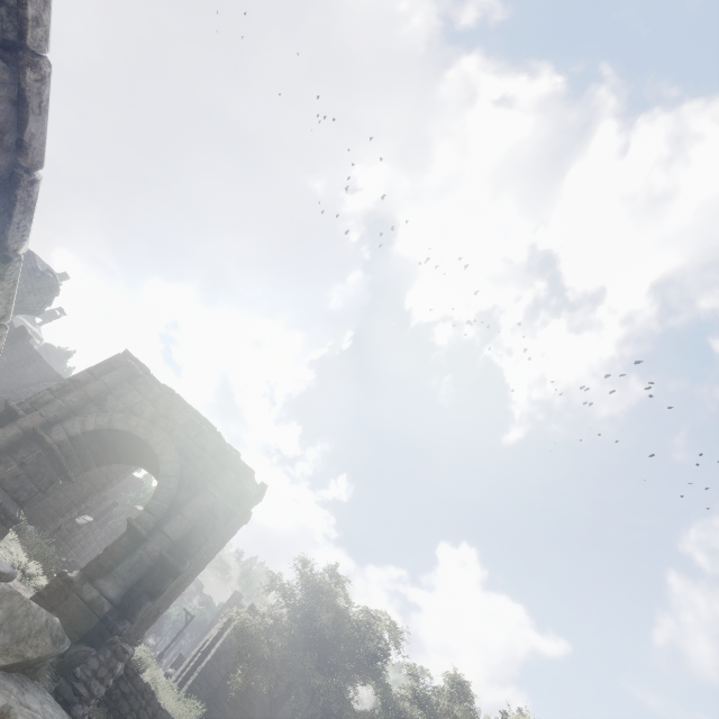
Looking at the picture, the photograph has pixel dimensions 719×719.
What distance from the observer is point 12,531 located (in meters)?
12.5

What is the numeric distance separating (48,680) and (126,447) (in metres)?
6.93

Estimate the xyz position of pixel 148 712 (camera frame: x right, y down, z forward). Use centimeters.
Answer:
(-501, 841, 855)

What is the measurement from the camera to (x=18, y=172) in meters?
2.50

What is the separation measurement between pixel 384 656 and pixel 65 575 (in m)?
14.5

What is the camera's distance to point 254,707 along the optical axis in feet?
70.1

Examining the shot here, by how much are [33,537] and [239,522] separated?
1192 centimetres

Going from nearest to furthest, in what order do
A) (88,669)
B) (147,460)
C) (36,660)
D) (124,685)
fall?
(36,660), (88,669), (124,685), (147,460)

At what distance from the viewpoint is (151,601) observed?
979 centimetres

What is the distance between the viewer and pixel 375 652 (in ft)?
53.8

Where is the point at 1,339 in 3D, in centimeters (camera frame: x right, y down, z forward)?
(-319, -18, 321)

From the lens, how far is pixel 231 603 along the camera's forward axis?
5341 centimetres

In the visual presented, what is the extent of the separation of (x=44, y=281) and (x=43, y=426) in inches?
537

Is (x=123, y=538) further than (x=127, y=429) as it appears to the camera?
No

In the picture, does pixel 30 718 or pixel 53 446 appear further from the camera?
pixel 53 446

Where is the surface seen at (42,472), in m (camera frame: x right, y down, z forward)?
(-10.24, 3.64, 11.60)

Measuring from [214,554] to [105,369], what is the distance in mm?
8394

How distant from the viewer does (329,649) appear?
1644 cm

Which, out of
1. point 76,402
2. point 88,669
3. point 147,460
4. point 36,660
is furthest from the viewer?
point 147,460

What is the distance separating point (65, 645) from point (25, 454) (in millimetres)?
7601

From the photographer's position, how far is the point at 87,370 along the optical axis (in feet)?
42.7

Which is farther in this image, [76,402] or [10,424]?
[76,402]

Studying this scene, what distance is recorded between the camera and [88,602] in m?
8.91
